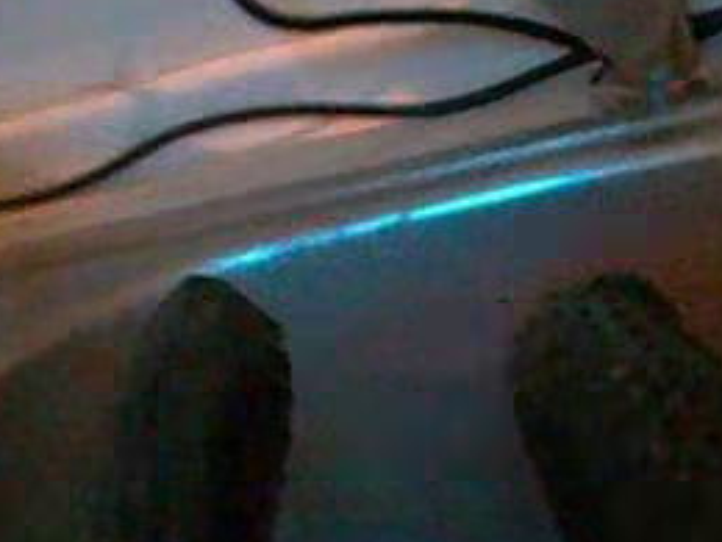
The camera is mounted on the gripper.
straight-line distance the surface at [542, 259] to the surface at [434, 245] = 3 centimetres
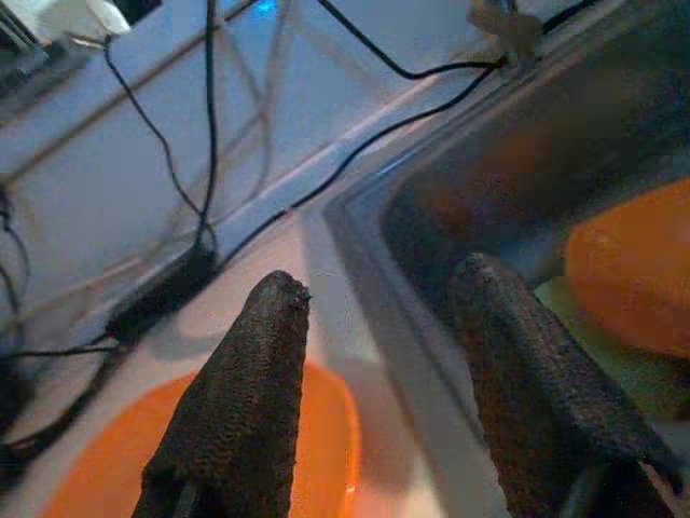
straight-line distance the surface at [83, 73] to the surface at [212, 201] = 17 centimetres
